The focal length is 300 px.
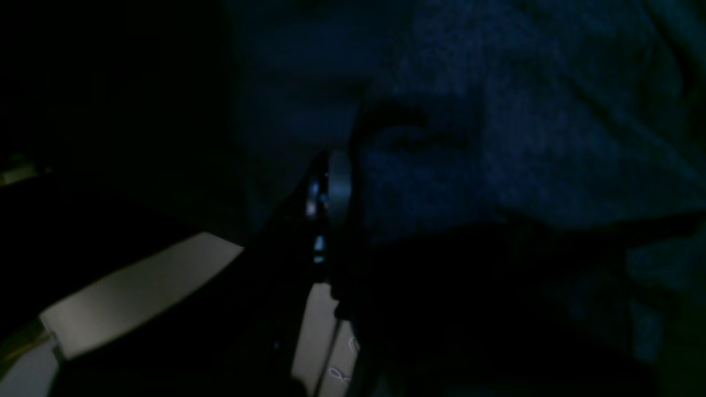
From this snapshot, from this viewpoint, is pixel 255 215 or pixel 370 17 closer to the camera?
pixel 370 17

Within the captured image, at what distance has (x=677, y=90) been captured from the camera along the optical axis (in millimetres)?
106

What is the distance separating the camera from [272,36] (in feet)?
0.513

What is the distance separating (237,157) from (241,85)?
4.5cm

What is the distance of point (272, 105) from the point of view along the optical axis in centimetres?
17.1

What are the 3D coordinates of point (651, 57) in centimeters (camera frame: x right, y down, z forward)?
(10.5, -5.0, 10.4)

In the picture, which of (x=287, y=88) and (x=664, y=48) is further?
(x=287, y=88)

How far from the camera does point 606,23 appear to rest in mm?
103

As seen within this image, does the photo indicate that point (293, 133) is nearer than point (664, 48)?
No

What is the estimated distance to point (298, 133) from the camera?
0.563 ft

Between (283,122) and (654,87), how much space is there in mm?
162

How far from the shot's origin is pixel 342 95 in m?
0.153

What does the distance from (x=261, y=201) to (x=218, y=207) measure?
0.041 meters

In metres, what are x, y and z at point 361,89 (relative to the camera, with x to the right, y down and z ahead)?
(0.004, -0.054, 0.148)

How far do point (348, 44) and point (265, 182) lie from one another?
0.097 m

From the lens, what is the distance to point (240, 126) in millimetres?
184

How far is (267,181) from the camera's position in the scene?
19.2 centimetres

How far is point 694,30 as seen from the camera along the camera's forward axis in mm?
100

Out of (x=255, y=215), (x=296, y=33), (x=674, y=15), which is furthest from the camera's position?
(x=255, y=215)

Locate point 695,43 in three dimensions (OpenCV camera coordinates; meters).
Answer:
(0.115, -0.053, 0.099)

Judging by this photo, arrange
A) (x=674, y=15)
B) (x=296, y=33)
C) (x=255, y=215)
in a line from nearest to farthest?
(x=674, y=15) → (x=296, y=33) → (x=255, y=215)

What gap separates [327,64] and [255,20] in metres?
0.046
